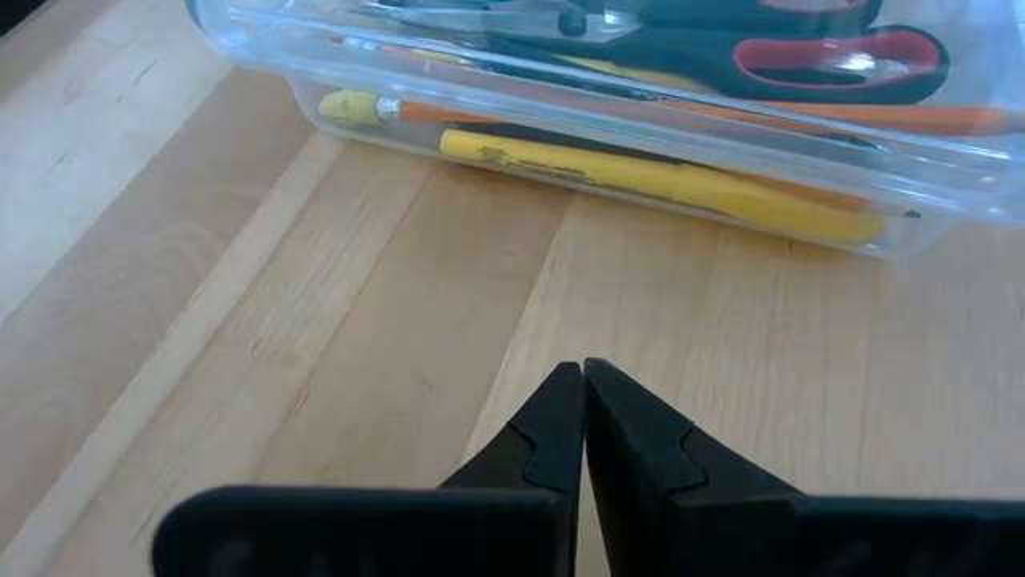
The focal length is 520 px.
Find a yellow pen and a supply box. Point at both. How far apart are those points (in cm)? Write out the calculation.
Yellow pen: pixel (692, 185), depth ≈ 14.8 cm
Supply box: pixel (791, 145), depth ≈ 11.6 cm
Difference in the image plane ≈ 1.2 cm
Depth difference = 14.8 - 11.6 = 3.2 cm
Distance = sqrt(difference in the image plane^2 + depth difference^2) = sqrt(1.2^2 + 3.2^2) = 3.4 cm
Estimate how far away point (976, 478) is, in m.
0.125
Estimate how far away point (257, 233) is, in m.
0.159
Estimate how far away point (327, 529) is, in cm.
3.5
